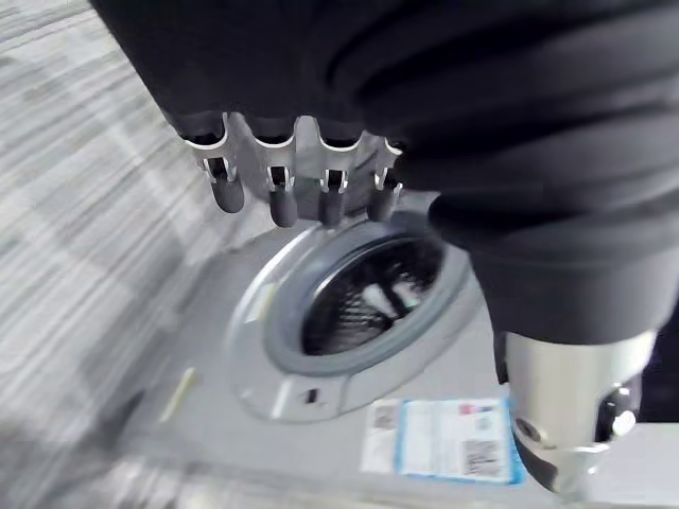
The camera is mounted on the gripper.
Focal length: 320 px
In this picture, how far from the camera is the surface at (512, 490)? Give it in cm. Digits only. 21.1
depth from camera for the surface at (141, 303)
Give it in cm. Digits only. 60.8
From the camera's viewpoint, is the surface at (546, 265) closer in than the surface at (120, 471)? yes
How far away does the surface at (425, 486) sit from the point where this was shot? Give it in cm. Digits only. 24.3
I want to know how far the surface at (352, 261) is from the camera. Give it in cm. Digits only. 59.5
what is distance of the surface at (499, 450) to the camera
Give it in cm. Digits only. 22.6
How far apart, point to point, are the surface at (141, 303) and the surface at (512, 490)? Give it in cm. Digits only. 64.4
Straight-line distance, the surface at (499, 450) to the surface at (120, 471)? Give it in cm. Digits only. 59.9
